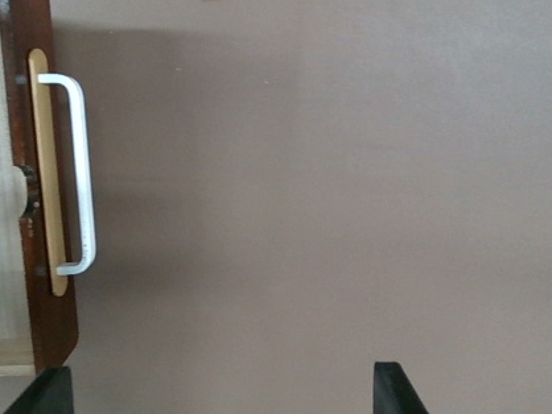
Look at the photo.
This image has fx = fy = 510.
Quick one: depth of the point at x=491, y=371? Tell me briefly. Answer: Maybe 63.0 cm.
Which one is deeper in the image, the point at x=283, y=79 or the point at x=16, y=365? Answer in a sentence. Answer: The point at x=283, y=79, it's more distant.
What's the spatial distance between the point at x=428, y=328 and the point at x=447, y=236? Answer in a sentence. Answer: I'd say 11.4 cm.
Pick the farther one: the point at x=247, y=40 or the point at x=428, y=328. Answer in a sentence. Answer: The point at x=428, y=328 is further.
